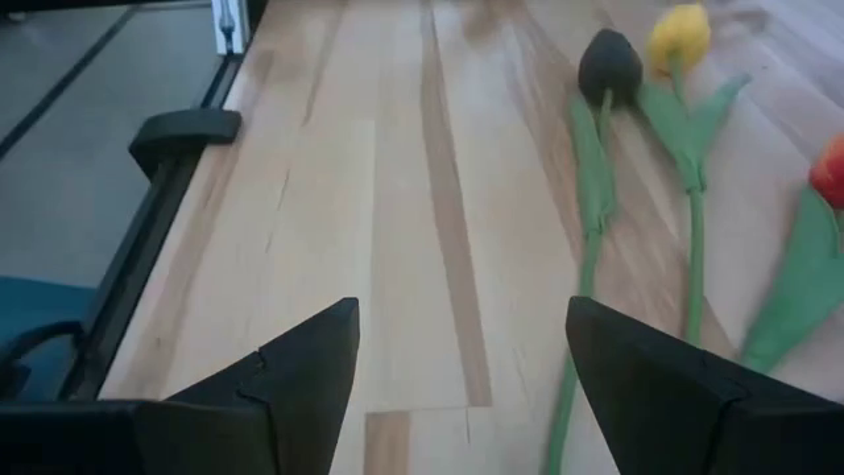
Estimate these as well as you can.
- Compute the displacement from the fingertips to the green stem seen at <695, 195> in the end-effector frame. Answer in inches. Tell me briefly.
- I'd say 4.6 in right, 0.2 in up and 3.9 in forward.
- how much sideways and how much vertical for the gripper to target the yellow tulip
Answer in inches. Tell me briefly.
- 5.5 in right and 3.2 in up.
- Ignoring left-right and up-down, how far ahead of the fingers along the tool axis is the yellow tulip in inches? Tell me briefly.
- That'd be 7.1 in.
